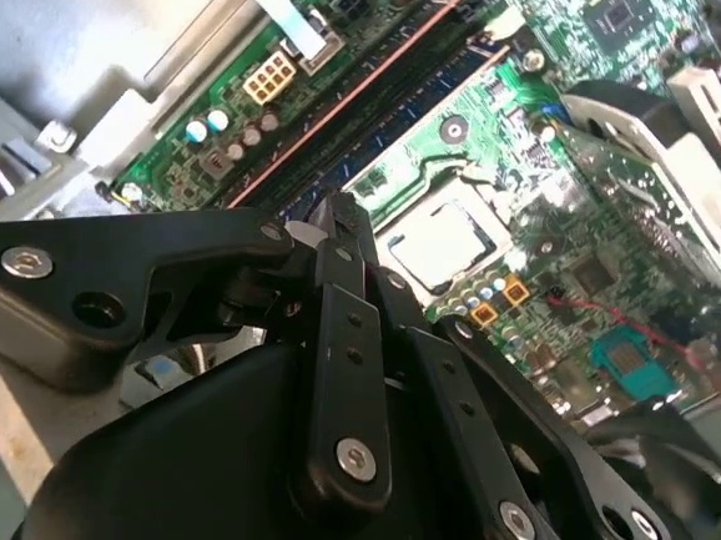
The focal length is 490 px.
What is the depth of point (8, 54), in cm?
20.1
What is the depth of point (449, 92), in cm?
16.4
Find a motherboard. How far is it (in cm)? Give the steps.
Pixel: (427, 110)
Endpoints: (112, 183), (670, 183)
Size in pixels = 670 - 112 = 558 px
True size ~ 20.3 cm
Distance = focal length * true size / size in pixels = 490 * 20.3 / 558 = 17.8 cm
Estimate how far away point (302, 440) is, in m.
0.064
